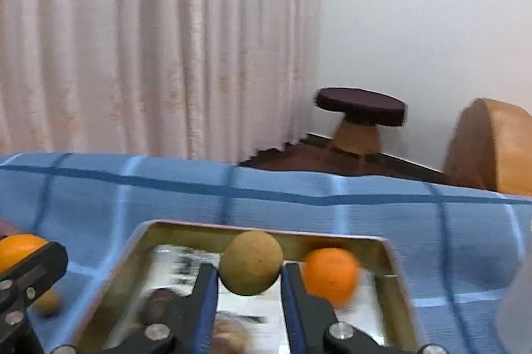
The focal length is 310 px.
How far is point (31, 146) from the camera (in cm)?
87.9
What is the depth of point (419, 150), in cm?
217.4
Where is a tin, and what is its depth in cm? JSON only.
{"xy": [134, 254], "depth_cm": 22.3}
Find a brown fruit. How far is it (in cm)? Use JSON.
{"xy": [251, 262], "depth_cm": 11.6}
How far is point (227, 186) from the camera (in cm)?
28.9
